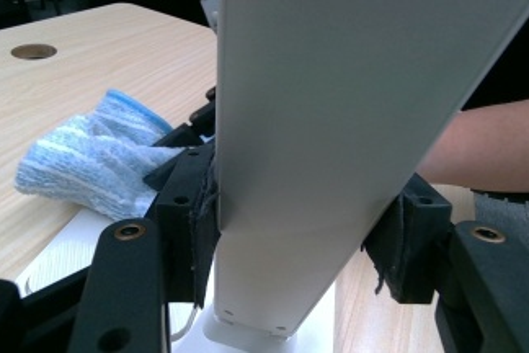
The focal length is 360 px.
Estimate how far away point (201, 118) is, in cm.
25.7
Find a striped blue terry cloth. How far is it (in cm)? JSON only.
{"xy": [85, 165], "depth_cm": 21.6}
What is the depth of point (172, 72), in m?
0.439
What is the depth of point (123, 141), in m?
0.238
